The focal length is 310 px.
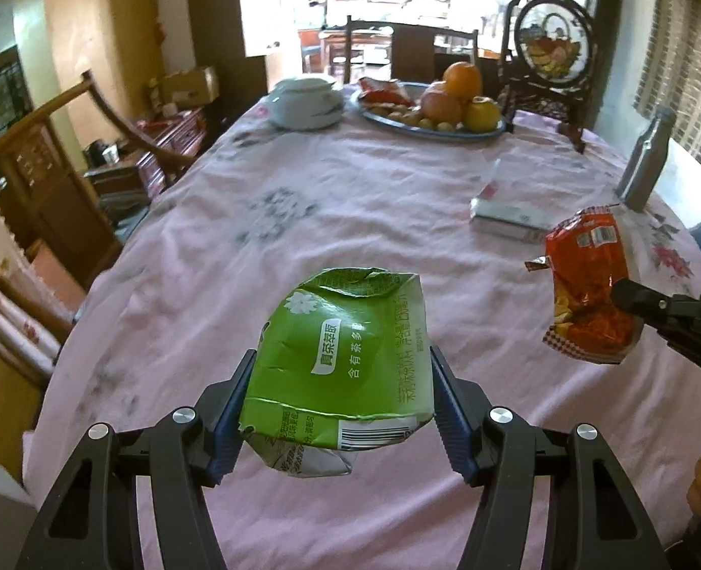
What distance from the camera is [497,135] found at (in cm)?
48.9

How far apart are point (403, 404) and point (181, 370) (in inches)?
7.35

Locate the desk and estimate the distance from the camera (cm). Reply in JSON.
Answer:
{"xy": [342, 204], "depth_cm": 34.2}

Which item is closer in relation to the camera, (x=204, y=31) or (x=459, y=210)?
(x=459, y=210)

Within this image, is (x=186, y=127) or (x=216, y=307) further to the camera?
(x=186, y=127)

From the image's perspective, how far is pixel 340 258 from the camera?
28.5 cm

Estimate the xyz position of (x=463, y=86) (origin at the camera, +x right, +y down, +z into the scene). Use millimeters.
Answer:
(205, -351, 447)

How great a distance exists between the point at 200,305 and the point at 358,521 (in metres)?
0.21

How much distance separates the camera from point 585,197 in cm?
38.9

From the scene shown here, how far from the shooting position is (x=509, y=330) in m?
0.24

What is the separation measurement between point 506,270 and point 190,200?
353 millimetres

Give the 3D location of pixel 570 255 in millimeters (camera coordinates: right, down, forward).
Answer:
(156, -19, 180)

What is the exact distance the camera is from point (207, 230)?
0.992ft

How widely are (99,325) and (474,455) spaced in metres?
0.29

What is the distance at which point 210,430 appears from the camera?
2.90 inches

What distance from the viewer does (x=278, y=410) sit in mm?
87

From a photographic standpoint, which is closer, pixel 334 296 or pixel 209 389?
pixel 209 389

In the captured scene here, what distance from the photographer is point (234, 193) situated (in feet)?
1.13
